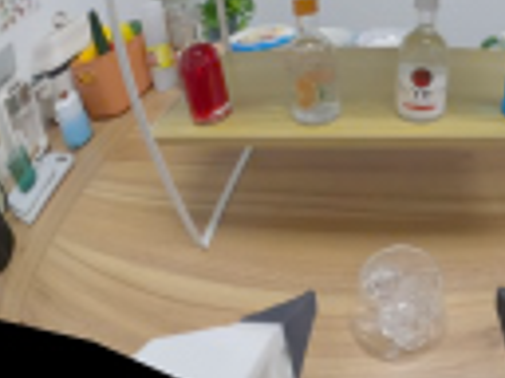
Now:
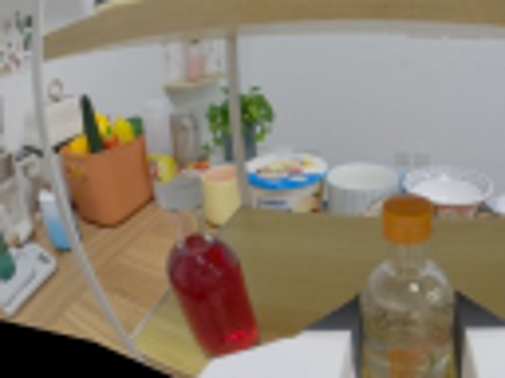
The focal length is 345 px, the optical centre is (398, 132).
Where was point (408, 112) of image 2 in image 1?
out of view
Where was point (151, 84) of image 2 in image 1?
out of view
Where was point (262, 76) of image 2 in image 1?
out of view
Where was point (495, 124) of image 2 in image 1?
[467, 4]
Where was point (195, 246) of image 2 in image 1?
[196, 45]
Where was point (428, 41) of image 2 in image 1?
out of view
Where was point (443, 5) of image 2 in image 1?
out of view
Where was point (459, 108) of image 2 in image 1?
out of view
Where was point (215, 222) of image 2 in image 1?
hidden
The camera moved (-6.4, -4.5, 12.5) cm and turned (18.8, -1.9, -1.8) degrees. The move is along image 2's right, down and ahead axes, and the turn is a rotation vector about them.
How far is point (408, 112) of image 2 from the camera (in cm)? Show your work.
Same point in image 1: out of view, so can't triangulate
Depth ≈ 196.1 cm
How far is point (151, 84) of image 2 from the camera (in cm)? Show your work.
Same point in image 1: out of view, so can't triangulate
Depth ≈ 103.3 cm
